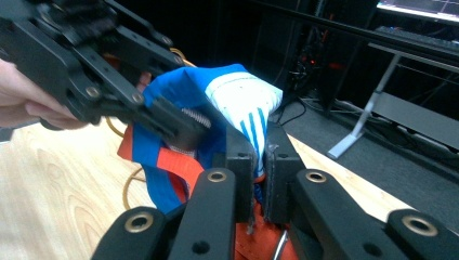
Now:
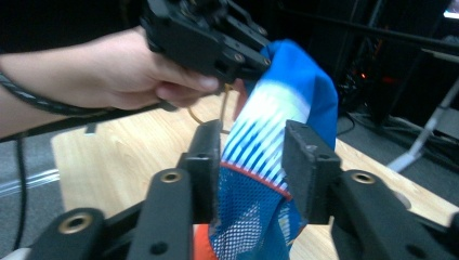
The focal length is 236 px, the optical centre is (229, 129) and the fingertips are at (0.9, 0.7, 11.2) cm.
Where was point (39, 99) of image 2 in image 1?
out of view
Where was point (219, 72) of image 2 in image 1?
[71, 104]
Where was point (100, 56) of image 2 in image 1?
out of view
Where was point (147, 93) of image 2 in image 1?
[19, 108]
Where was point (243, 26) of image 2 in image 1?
[138, 38]
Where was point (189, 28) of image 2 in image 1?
[36, 41]
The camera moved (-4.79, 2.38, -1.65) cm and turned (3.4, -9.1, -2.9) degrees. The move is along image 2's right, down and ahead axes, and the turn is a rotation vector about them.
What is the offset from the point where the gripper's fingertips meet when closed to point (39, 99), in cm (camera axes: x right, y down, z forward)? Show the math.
In image 1: out of view, so can't triangulate
Depth ≈ 18.3 cm
Right of the camera ≈ -14.9 cm
Down from the camera ≈ -2.4 cm
From the fingertips = (right, down, depth) − fingertips = (-14.9, -2.4, 18.3) − (0.9, 0.7, 11.2) = (-15.8, -3.1, 7.1) cm
If I closed now, would that point be between the fingertips? no
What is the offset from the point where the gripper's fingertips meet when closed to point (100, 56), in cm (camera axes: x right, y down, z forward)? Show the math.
In image 1: out of view, so can't triangulate
Depth ≈ 17.1 cm
Right of the camera = (x − centre x) × depth ÷ focal length = (100 − 229) × 17.1 ÷ 236 = -9.3 cm
Down from the camera = (y − centre y) × depth ÷ focal length = (56 − 129) × 17.1 ÷ 236 = -5.3 cm
From the fingertips = (right, down, depth) − fingertips = (-9.3, -5.3, 17.1) − (0.9, 0.7, 11.2) = (-10.2, -6.0, 5.9) cm
If I closed now, would that point be between the fingertips? no
